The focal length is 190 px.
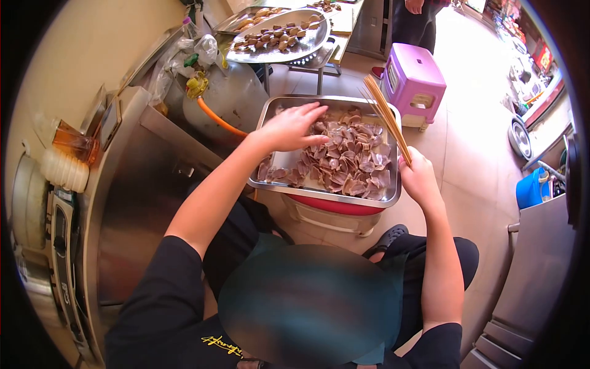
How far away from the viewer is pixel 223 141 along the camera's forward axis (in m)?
0.672

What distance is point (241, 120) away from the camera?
0.590 meters

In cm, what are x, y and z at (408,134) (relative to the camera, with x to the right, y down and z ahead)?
(63.7, -26.1, 87.5)

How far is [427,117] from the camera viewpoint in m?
0.731

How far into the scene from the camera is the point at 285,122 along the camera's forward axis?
360 mm

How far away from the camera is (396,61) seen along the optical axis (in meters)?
0.615

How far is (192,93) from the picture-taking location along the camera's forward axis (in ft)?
1.410

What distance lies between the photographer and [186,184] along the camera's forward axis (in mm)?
571

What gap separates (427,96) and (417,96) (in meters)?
0.048

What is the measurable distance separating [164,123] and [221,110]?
0.212 meters

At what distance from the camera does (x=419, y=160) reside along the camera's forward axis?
29.2cm

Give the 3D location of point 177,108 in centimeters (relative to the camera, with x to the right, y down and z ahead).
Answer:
(-51.5, -32.4, 68.4)

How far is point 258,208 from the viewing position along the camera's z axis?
2.219 ft

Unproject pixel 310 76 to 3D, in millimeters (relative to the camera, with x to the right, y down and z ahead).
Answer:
(124, -727, 1161)
